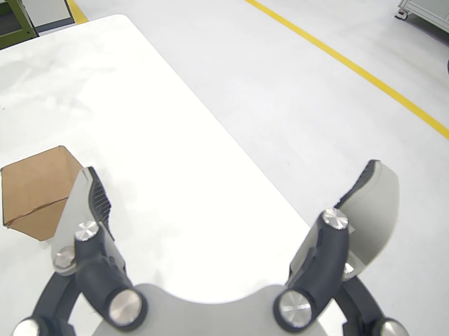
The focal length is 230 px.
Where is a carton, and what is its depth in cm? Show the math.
Location: (37, 194)
Endpoints: (15, 229), (50, 149)
Span in pixels = sqrt((50 - 15)**2 + (229 - 149)**2) = 87 px
Real span ~ 10.3 cm
Depth = focal length * real span / span in pixels = 230 * 10.3 / 87 = 27.2 cm
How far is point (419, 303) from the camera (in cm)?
80.6
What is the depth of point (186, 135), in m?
0.415
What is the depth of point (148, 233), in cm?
31.9
